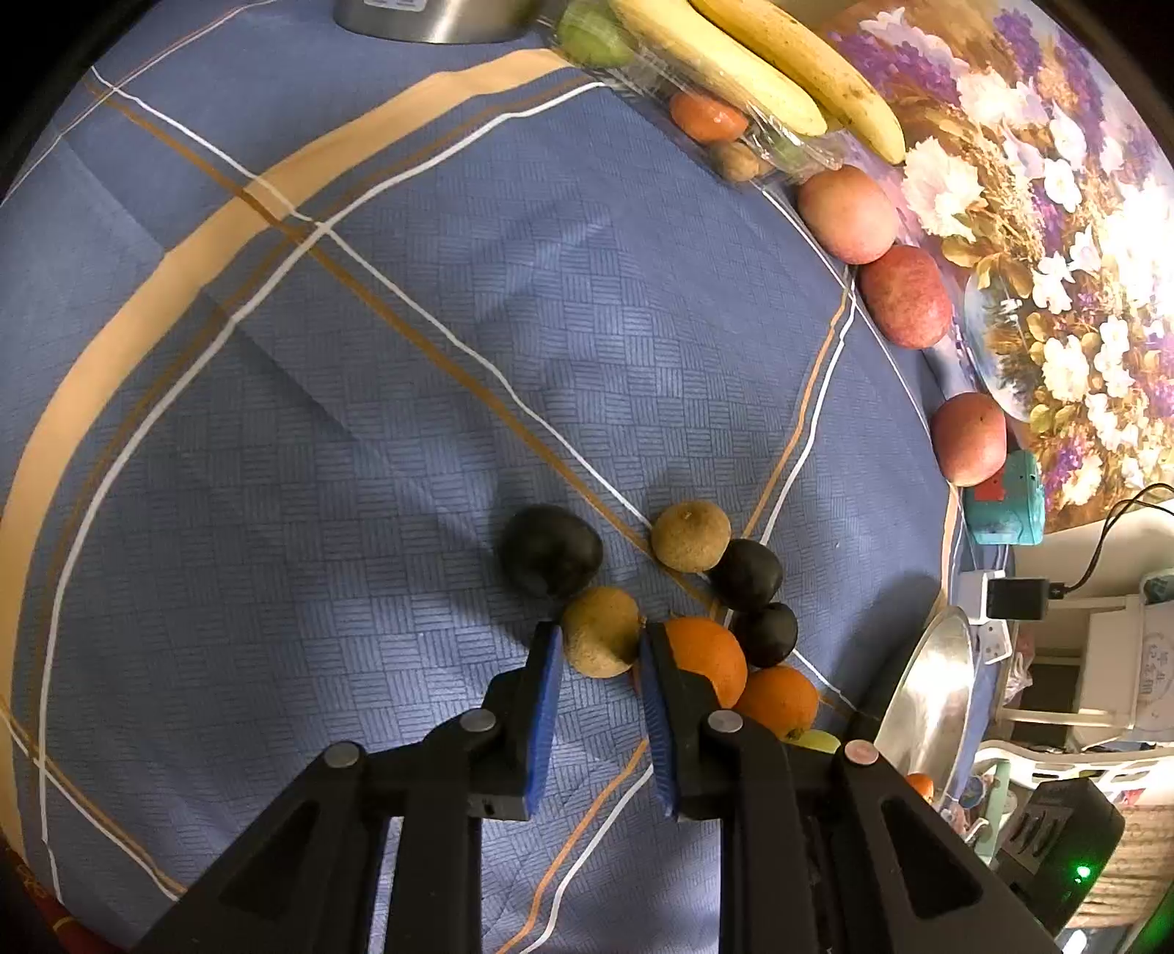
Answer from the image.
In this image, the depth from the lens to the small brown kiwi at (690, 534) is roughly 0.14 m.
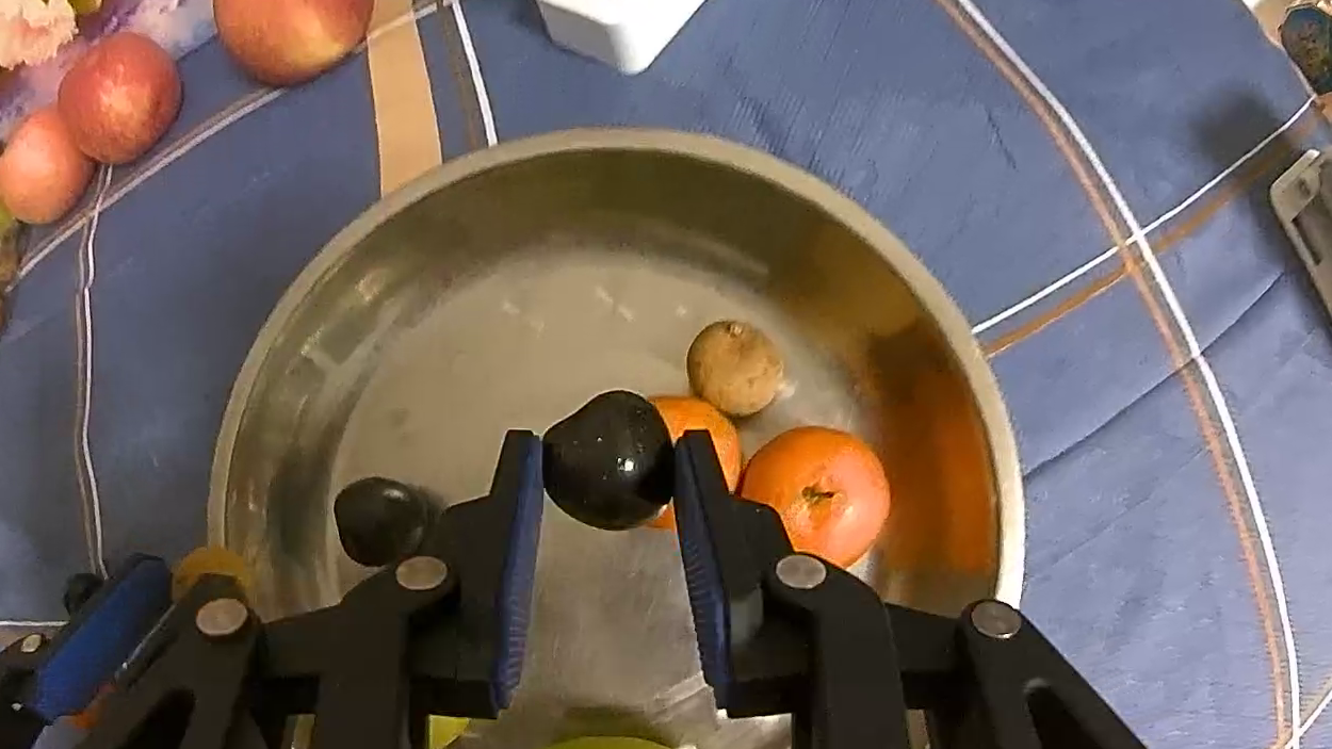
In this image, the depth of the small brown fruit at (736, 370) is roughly 0.17 m.
